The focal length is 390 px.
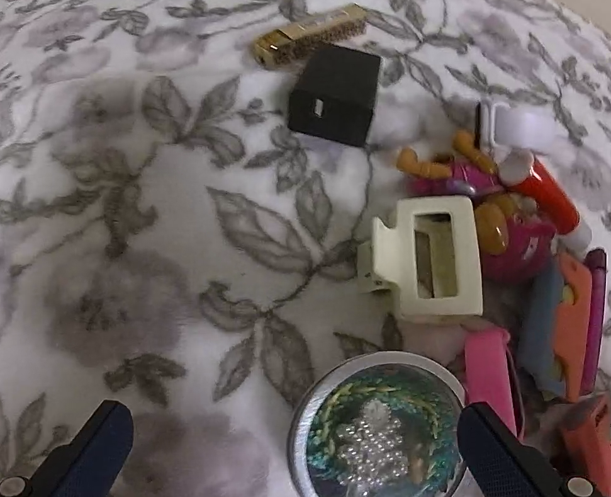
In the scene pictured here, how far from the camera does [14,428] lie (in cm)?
13.2

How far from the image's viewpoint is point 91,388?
0.145 meters

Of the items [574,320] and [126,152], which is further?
[126,152]

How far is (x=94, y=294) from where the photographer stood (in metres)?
0.161

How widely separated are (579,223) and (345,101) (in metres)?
0.141

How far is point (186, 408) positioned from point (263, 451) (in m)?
0.037

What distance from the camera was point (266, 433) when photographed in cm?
14.4

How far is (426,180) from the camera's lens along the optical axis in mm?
181

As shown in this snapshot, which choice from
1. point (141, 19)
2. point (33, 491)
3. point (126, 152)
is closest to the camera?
point (33, 491)

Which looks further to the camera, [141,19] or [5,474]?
[141,19]

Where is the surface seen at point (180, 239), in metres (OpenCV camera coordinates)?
(-0.058, -0.005, 0.174)

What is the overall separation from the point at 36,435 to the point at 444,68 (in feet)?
1.051

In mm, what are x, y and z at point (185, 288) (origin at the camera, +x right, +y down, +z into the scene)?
(-53, 17, 165)

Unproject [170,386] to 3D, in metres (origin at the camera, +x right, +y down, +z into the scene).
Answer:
(-0.057, 0.057, 0.148)

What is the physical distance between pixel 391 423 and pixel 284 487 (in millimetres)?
54

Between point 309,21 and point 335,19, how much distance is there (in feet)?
0.057

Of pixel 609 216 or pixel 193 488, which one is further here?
pixel 609 216

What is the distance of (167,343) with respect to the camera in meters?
0.155

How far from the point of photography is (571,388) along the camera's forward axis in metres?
0.138

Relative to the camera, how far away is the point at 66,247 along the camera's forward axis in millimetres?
169

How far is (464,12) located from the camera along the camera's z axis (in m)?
0.267

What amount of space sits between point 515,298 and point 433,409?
0.084m

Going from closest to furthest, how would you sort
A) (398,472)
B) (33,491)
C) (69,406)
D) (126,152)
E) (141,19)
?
(33,491) → (398,472) → (69,406) → (126,152) → (141,19)
